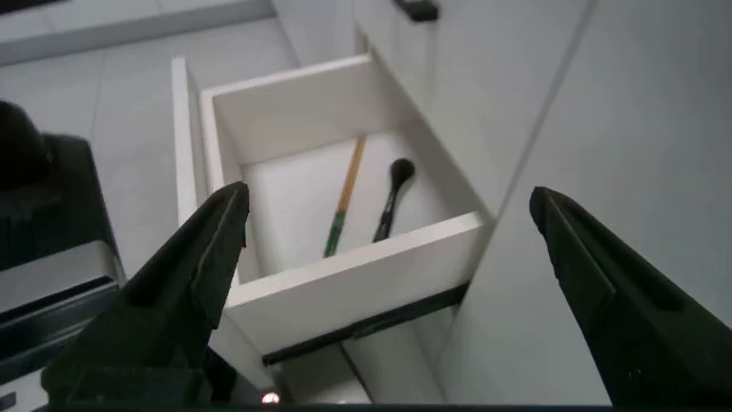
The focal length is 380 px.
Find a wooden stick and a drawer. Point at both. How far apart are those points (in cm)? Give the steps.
Wooden stick: pixel (339, 219), depth ≈ 53.1 cm
Drawer: pixel (268, 129), depth ≈ 57.0 cm
Difference in the image plane ≈ 17.4 cm
Depth difference = 57.0 - 53.1 = 3.9 cm
Straight-line distance = sqrt(difference in the image plane^2 + depth difference^2) = sqrt(17.4^2 + 3.9^2) = 17.8 cm
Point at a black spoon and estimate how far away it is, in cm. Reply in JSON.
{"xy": [403, 167], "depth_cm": 57.4}
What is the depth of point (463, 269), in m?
0.434
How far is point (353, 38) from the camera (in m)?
0.521
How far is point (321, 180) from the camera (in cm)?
58.1
